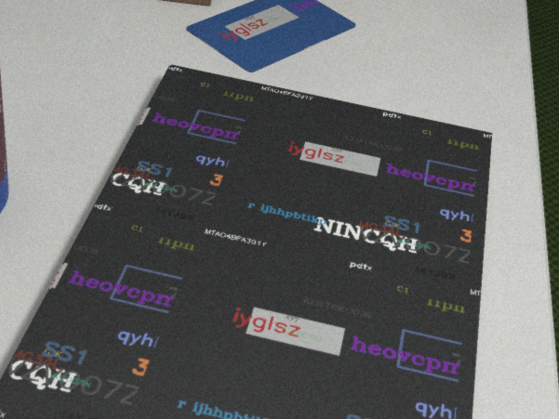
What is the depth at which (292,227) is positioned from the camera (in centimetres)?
42.6

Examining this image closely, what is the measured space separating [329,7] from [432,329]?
0.865 ft

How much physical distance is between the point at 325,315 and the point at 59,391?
0.10 meters

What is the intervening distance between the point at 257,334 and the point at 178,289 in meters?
0.04

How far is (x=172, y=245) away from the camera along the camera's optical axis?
1.342ft

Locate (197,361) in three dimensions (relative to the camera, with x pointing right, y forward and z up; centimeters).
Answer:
(-3.0, 36.5, -5.5)

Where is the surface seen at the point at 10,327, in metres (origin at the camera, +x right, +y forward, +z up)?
(-0.103, 0.384, -0.045)

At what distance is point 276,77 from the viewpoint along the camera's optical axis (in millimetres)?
535

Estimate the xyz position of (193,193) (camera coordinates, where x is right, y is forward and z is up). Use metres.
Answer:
(-0.037, 0.435, 0.007)

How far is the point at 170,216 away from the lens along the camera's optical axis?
16.63 inches

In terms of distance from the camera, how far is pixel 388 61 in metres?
0.56

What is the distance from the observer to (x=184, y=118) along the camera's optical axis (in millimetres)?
475

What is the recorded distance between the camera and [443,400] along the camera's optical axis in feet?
1.20

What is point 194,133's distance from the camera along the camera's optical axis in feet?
1.53

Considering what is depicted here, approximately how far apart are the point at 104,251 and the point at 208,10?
0.22 meters

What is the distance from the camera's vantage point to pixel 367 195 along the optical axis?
1.470ft
